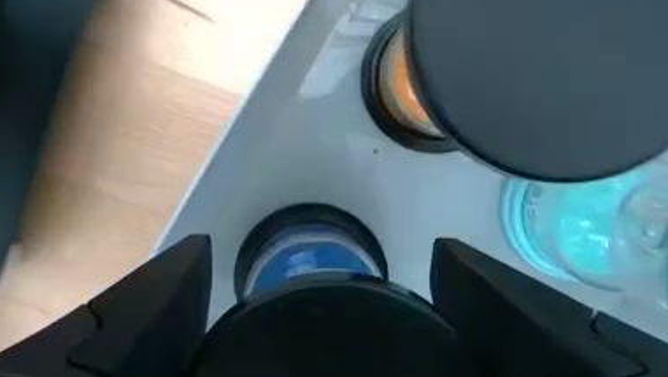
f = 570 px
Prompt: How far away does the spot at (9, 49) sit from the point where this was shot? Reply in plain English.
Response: I'd estimate 15.7 cm.

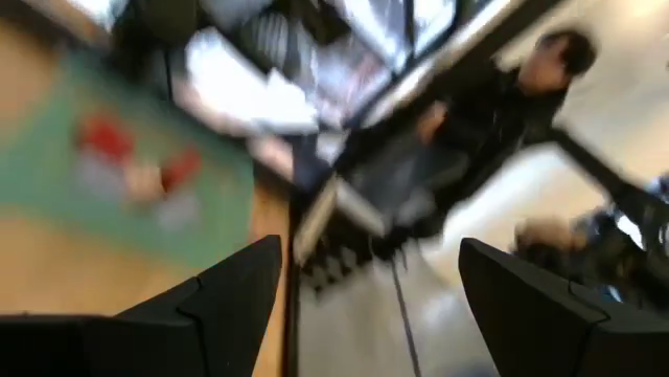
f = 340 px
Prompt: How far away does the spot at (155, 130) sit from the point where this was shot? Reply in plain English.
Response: I'd estimate 51.5 cm.

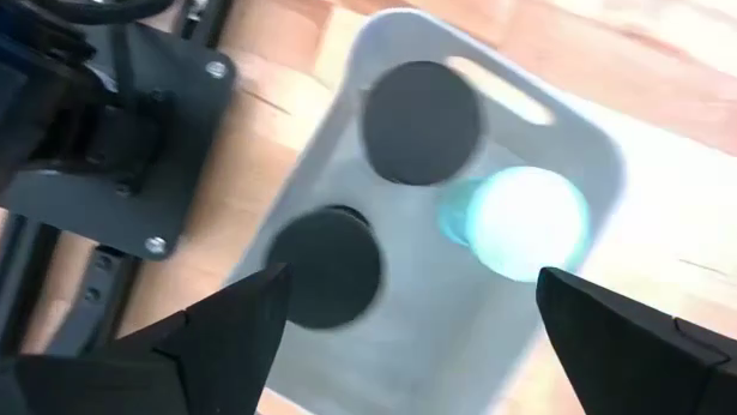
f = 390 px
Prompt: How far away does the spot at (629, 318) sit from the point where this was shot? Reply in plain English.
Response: I'd estimate 7.1 cm.

